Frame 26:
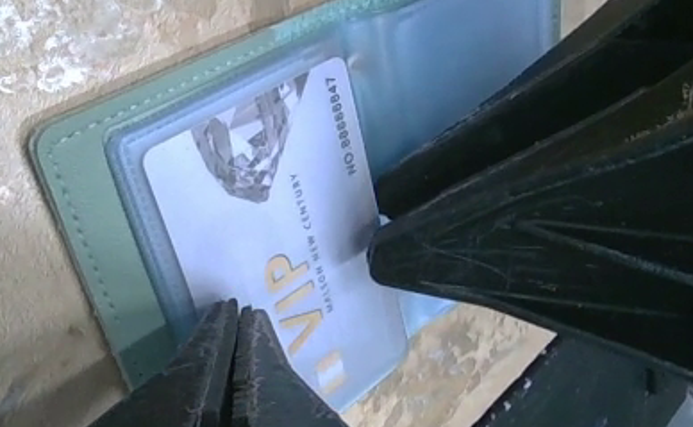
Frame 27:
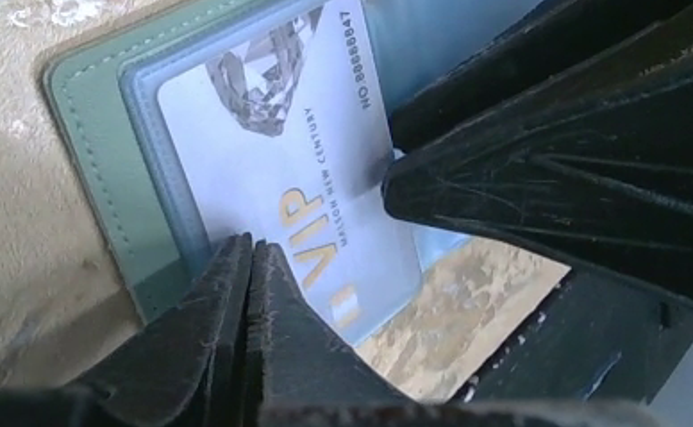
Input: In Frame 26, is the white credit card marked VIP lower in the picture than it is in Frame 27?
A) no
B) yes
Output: B
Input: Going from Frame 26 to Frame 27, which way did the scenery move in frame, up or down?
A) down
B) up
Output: B
